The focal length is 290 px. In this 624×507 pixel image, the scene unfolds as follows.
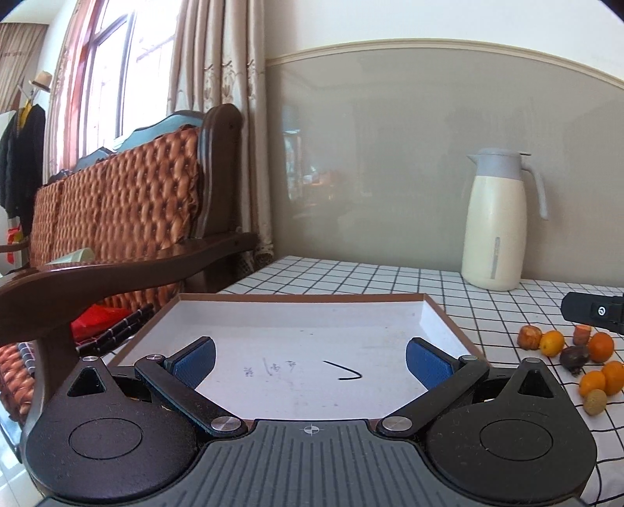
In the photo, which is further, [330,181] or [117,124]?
[117,124]

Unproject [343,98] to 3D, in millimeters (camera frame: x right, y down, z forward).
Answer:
(77, -419, 622)

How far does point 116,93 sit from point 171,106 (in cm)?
77.2

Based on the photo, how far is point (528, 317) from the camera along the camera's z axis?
1.199ft

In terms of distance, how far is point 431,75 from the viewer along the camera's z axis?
52.7 centimetres

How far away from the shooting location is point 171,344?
0.316m

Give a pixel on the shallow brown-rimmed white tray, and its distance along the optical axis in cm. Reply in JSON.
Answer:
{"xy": [304, 298], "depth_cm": 36.3}

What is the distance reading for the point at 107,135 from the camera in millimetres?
1277

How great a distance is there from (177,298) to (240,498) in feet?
1.164

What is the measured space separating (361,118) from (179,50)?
62.1cm

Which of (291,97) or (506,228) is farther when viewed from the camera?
(291,97)

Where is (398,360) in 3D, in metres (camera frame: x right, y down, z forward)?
(0.093, 0.098, 0.296)

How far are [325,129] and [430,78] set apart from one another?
293mm

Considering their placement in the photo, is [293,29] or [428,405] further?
[293,29]

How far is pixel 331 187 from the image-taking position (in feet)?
2.287

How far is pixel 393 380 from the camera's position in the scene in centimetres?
26.5

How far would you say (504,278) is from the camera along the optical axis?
0.463m

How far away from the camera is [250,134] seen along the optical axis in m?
0.682
